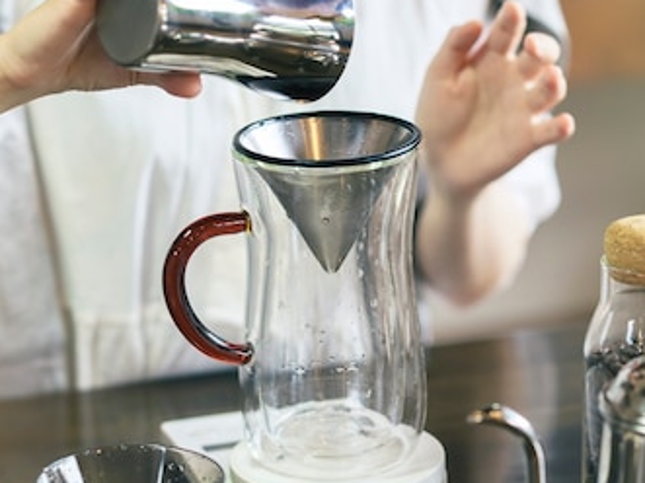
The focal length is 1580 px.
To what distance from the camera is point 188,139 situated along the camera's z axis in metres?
1.65

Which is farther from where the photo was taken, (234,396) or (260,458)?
(234,396)

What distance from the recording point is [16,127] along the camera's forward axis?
5.35 feet

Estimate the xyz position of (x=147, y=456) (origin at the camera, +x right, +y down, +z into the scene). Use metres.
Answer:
(-0.12, 0.15, 1.08)

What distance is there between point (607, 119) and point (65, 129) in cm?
166

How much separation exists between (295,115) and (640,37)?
1436 millimetres

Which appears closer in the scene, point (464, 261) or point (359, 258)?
point (359, 258)

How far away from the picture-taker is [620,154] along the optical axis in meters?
3.10

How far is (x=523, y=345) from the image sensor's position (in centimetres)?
154

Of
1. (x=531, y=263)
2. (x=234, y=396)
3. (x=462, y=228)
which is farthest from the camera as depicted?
(x=531, y=263)

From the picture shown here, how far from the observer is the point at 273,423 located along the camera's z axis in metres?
1.18

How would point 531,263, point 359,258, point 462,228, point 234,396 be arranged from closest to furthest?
point 359,258
point 234,396
point 462,228
point 531,263

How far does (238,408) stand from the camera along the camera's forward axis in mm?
1391

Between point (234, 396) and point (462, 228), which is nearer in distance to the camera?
point (234, 396)

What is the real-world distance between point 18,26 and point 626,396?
56cm

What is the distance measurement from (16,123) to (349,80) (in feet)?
1.15

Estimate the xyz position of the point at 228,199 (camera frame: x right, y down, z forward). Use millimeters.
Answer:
(-99, -44, 1683)

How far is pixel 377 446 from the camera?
3.83 feet

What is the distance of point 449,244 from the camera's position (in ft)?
5.69

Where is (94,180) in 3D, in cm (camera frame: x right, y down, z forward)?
(-24, -6, 165)

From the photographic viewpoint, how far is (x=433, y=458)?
1166 mm

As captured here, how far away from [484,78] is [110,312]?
49cm

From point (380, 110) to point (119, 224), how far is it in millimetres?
306
